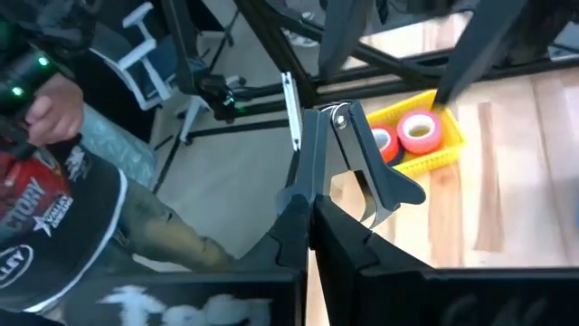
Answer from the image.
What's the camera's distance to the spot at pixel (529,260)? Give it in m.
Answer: 0.34
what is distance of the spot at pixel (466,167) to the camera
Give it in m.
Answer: 0.43
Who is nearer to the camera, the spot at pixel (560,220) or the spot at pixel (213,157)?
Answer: spot at pixel (560,220)
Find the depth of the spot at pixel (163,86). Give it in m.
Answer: 1.83
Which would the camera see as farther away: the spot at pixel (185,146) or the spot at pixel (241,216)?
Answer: spot at pixel (185,146)
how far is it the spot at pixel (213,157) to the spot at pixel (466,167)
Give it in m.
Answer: 1.84
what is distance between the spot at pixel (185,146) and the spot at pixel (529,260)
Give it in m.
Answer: 2.28
